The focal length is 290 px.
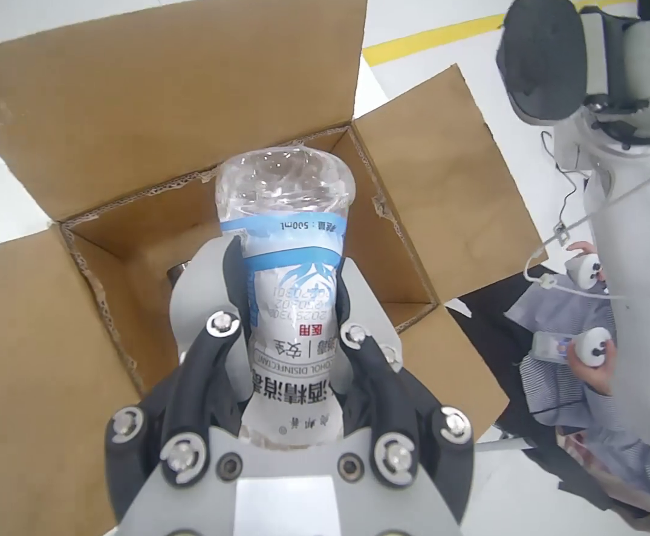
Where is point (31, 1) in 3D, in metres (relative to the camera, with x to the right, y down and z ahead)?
(-1.058, -0.977, 0.817)

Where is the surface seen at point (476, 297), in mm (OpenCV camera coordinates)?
(396, 78, 786)

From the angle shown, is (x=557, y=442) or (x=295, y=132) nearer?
(x=295, y=132)

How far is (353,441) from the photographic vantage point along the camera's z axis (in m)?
0.067

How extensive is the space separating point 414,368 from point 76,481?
296 millimetres

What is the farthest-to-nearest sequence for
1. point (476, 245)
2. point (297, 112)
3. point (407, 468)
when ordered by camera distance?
point (476, 245) > point (297, 112) > point (407, 468)

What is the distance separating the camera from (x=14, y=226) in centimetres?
31.0

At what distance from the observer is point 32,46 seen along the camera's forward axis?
5.17 inches

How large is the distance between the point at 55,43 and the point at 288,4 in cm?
15.7

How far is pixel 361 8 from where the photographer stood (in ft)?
0.778

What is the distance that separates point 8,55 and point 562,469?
1.076 m

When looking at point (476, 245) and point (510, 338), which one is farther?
point (510, 338)

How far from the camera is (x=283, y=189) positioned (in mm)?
118

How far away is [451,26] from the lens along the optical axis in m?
1.699

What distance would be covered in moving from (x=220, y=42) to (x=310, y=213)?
171 mm

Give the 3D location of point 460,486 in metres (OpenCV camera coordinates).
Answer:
(0.030, 0.049, 0.065)

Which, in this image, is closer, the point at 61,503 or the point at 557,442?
the point at 61,503

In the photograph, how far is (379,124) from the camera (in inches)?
12.65

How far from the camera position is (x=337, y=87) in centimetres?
27.9

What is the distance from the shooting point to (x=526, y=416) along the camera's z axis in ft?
2.314

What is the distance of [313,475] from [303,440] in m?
0.064

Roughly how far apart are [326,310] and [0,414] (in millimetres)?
238

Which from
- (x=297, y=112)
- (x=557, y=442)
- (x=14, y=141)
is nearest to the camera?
(x=14, y=141)
